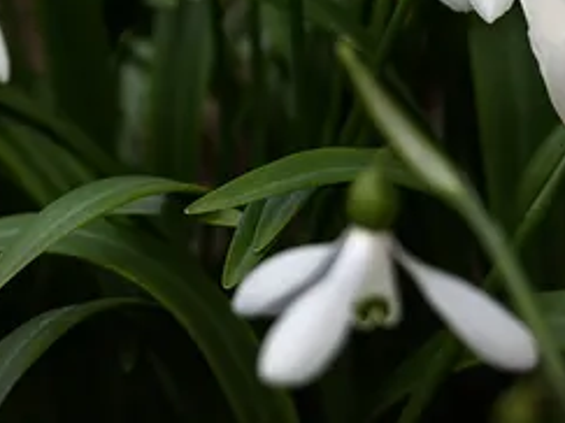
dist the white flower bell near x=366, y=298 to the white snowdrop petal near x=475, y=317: 1.6 cm
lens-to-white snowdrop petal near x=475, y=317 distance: 31.2 cm
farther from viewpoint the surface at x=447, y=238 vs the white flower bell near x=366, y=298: The surface at x=447, y=238
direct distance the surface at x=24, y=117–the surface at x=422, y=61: 7.5 cm
